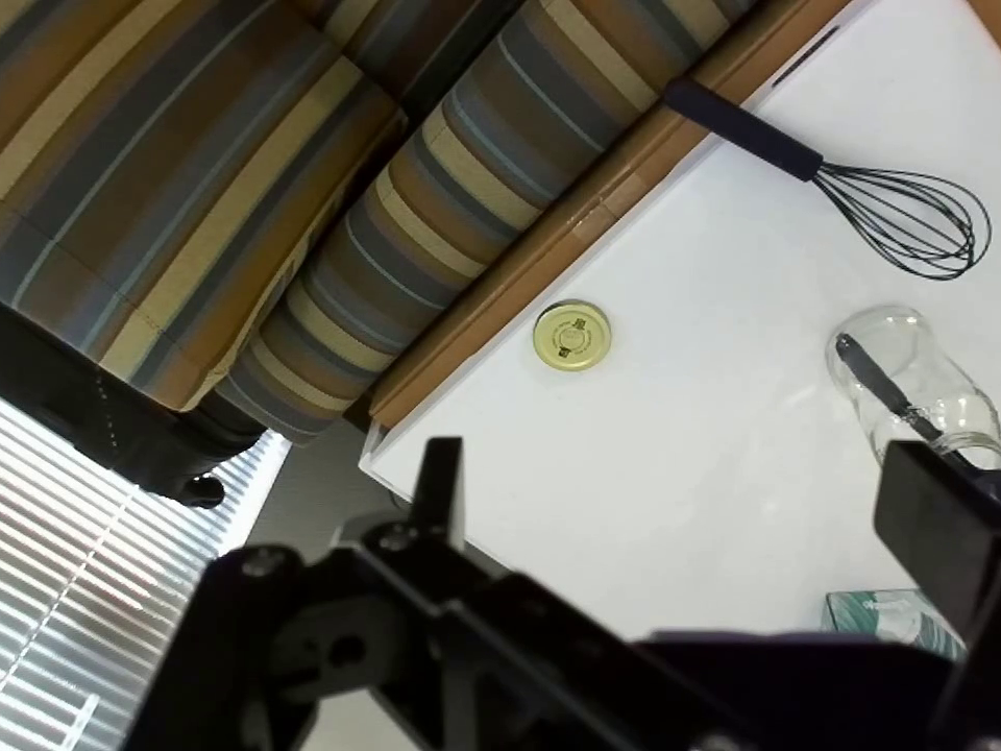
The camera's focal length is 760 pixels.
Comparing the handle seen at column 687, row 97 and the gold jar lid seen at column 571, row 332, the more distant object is the gold jar lid.
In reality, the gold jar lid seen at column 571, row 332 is 2.6 in wide.
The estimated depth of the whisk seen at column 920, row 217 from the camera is 23.3 in.
